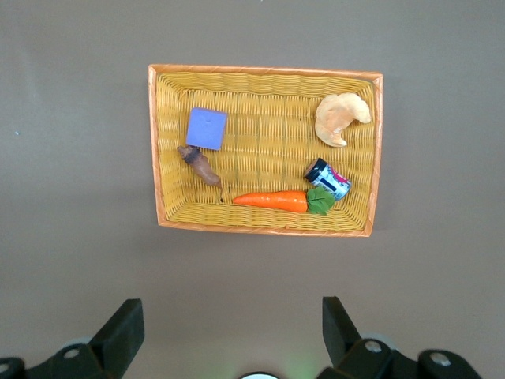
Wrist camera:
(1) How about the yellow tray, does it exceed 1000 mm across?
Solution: No
